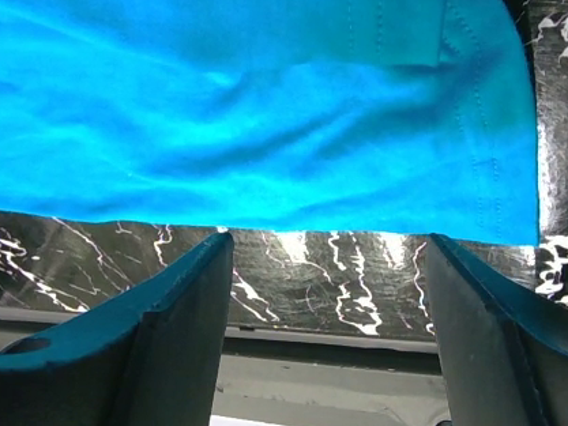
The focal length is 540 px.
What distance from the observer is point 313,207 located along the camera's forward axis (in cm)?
21.6

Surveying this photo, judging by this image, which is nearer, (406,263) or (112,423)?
(112,423)

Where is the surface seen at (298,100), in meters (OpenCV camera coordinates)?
(0.005, -0.038, 0.176)

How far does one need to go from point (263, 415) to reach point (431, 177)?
326 millimetres

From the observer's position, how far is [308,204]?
21.6 centimetres

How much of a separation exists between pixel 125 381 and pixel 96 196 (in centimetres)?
19.4

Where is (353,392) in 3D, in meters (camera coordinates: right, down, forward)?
(0.048, 0.121, 0.365)

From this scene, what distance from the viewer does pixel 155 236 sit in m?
0.28

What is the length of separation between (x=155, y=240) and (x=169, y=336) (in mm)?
192

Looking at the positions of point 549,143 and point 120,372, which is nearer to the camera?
point 120,372

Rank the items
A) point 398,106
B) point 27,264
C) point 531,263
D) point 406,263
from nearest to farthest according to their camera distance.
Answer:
point 398,106 < point 531,263 < point 406,263 < point 27,264

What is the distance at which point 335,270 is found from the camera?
0.847ft

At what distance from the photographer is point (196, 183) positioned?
22.0 cm

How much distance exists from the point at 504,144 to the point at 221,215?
126 millimetres

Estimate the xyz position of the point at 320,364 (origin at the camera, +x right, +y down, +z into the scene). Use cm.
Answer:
(2.4, 9.6, 34.6)

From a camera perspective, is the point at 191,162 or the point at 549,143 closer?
the point at 549,143

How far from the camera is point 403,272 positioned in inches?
9.60

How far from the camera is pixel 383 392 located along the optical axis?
1.159 feet

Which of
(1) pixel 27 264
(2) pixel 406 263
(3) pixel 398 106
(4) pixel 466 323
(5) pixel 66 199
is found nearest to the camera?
(4) pixel 466 323

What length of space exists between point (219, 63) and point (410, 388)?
26.6 centimetres

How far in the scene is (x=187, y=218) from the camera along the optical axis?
0.813ft

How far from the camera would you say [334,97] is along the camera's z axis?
171 millimetres

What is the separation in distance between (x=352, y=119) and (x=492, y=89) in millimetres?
48
